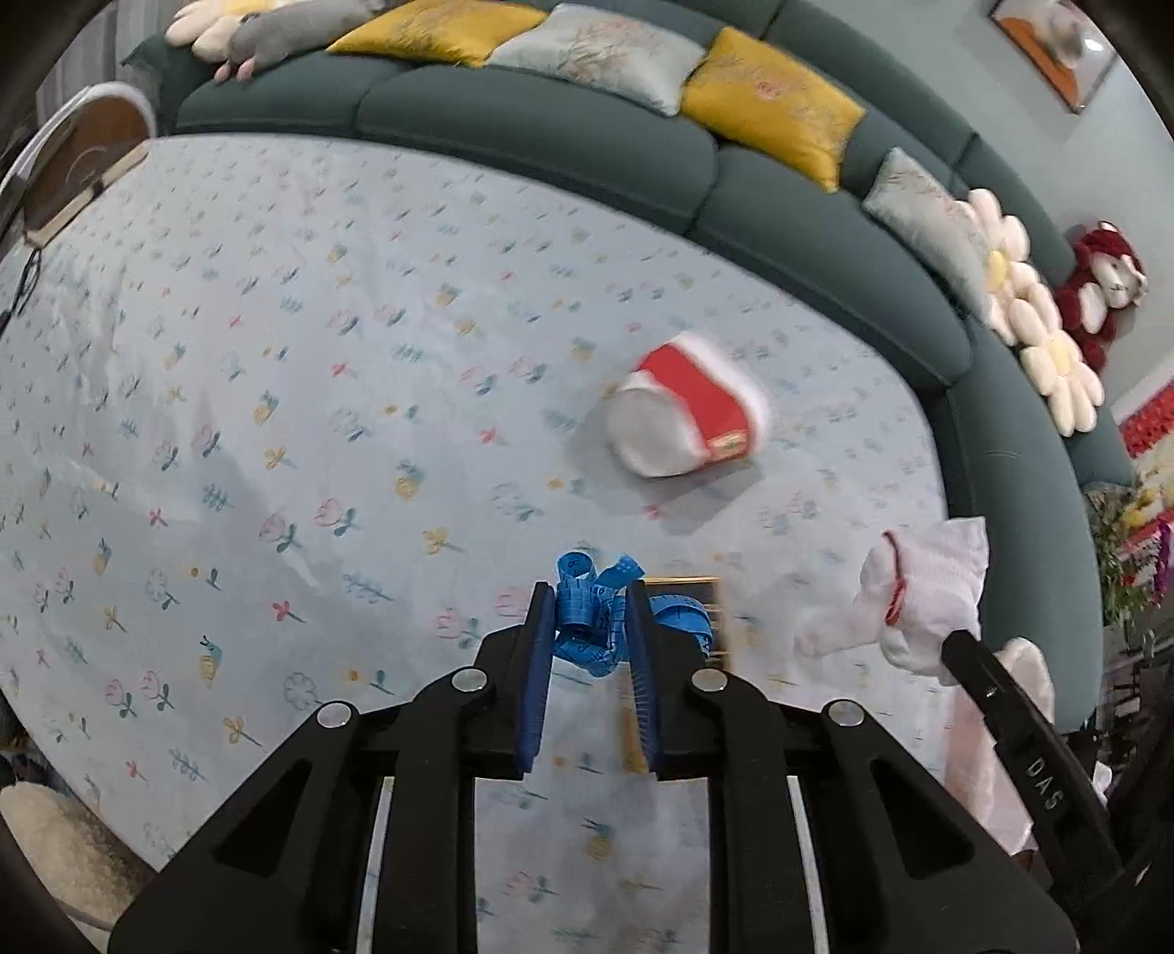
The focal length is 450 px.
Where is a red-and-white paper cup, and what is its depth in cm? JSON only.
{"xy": [687, 426], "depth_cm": 22.0}
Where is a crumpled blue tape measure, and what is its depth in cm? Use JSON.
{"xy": [591, 599], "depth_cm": 13.2}
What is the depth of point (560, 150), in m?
0.62
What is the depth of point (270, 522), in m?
0.18
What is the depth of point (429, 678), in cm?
17.1
